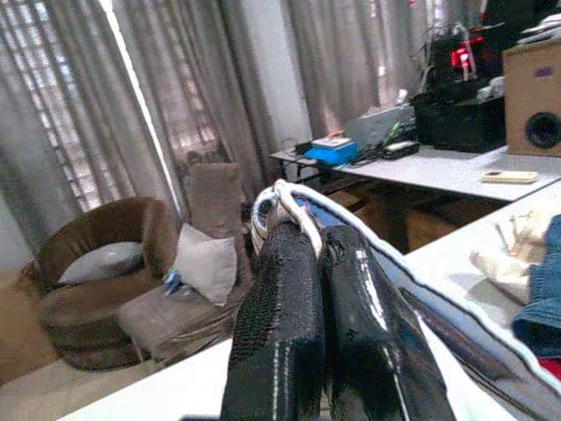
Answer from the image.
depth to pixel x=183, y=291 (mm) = 1364
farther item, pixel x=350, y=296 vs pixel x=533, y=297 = pixel x=533, y=297
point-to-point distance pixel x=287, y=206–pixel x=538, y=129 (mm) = 1236
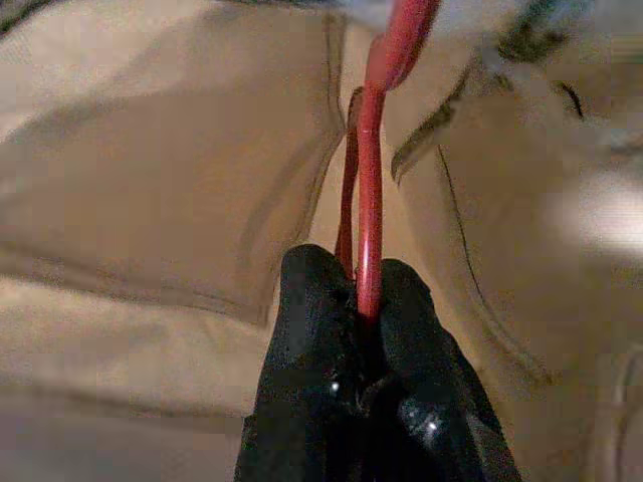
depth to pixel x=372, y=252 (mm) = 70
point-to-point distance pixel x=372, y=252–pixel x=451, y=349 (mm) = 21
